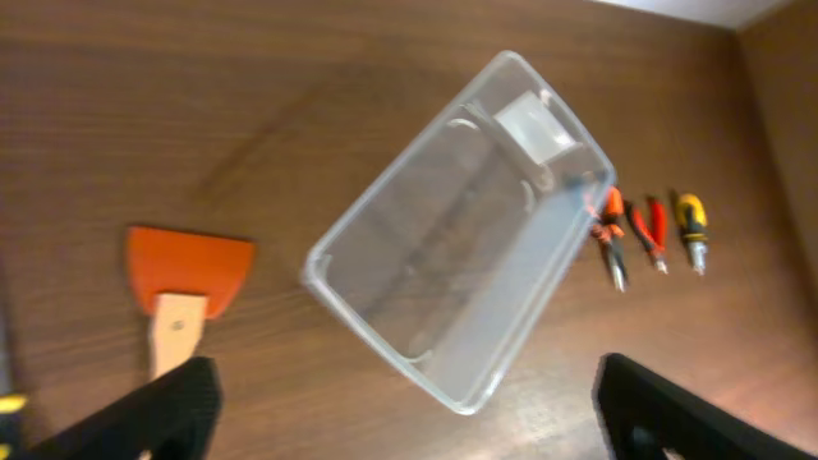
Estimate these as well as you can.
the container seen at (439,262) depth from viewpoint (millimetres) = 455
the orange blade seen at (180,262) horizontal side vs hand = left
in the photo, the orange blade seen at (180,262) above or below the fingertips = above
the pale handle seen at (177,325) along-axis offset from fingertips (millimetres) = 190
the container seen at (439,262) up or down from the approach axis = down
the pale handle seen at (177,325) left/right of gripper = left
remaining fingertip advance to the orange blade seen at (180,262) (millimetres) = 227
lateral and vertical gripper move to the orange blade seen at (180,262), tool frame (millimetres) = left: 192; down: 104
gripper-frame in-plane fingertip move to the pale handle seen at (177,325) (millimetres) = left: 186; down: 140
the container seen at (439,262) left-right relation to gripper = right
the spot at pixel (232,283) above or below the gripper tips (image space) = above
